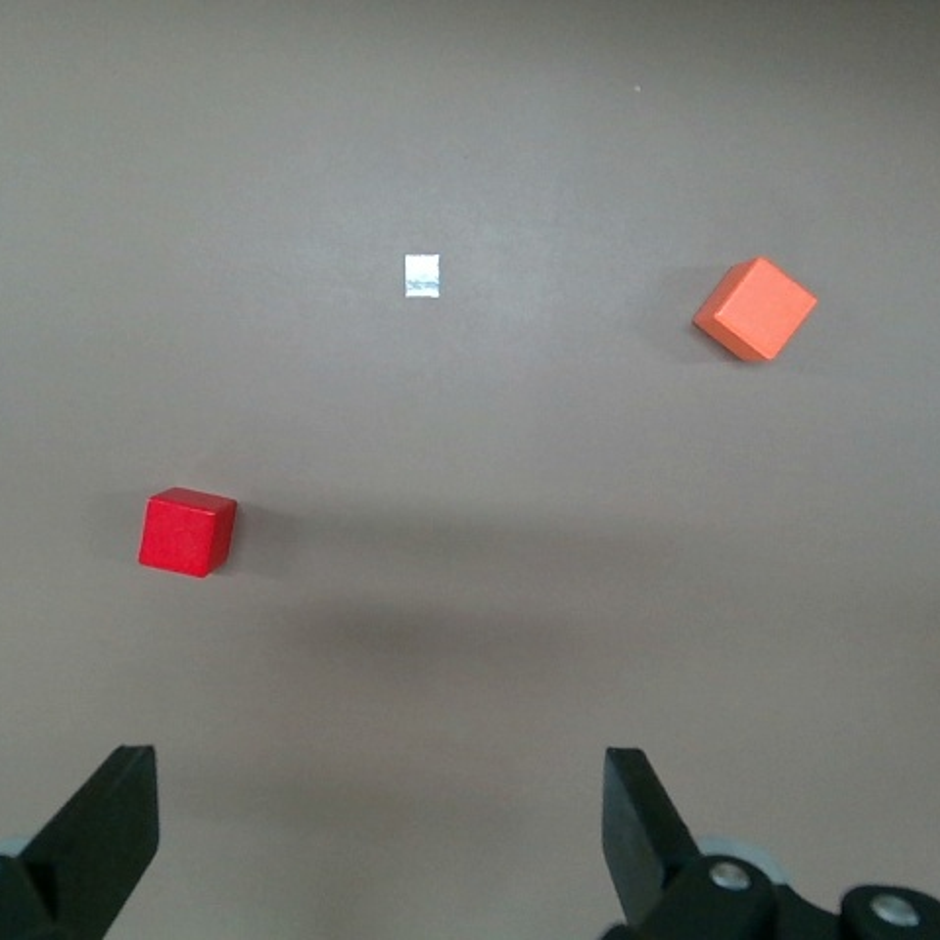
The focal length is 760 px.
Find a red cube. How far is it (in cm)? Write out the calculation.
Location: (187, 531)
Edge pixels: (144, 525), (231, 539)
Span in pixels = √((231 - 144)² + (539 - 525)²) = 88 px
Real span ≈ 6.2 cm
Depth = focal length · real span / span in pixels = 760 · 6.2 / 88 = 53.5 cm
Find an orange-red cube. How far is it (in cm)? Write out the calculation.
Location: (756, 308)
Edge pixels: (725, 350), (784, 272)
Span in pixels = √((784 - 725)² + (350 - 272)²) = 98 px
Real span ≈ 6.2 cm
Depth = focal length · real span / span in pixels = 760 · 6.2 / 98 = 48.1 cm
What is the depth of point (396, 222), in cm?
53.8
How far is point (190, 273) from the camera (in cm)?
54.9
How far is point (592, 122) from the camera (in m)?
0.523
